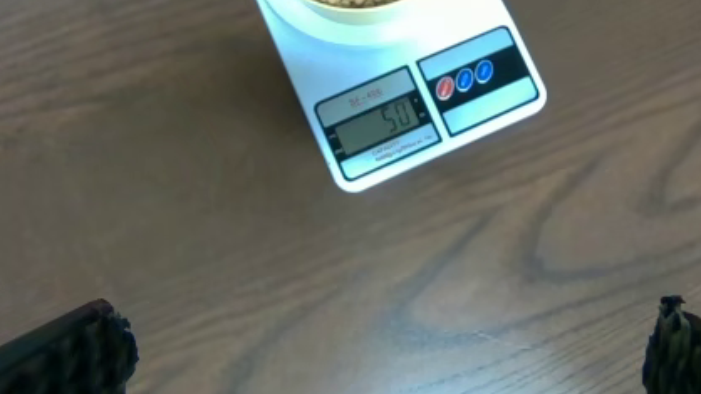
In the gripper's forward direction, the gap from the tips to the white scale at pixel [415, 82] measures 26.8 cm.
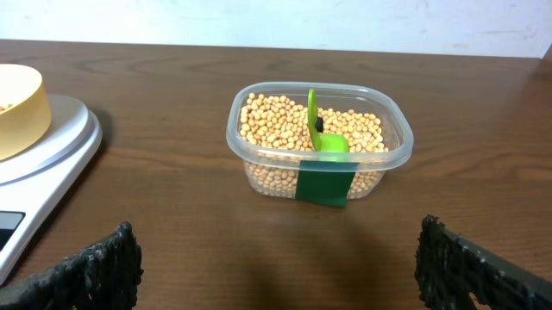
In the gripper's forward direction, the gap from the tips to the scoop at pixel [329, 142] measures 14.7 cm.
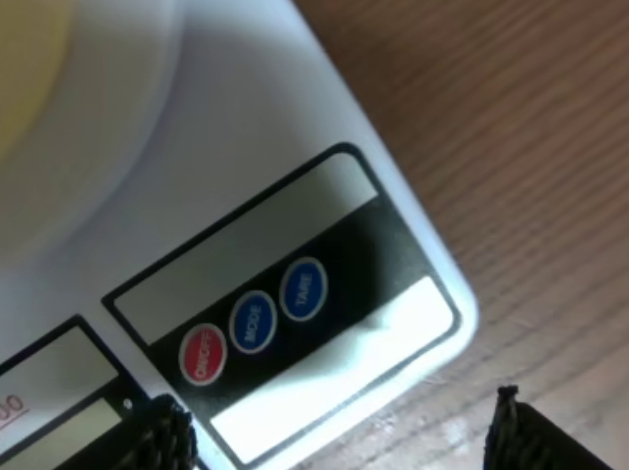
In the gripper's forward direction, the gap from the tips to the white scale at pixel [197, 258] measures 3.8 cm.
